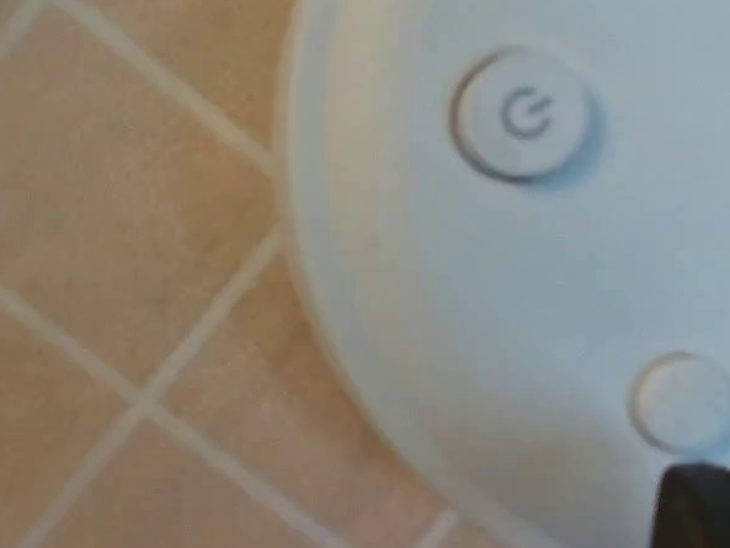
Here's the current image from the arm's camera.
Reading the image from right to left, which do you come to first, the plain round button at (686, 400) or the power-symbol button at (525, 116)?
the plain round button
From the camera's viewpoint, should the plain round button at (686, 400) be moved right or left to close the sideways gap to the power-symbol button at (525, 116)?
left
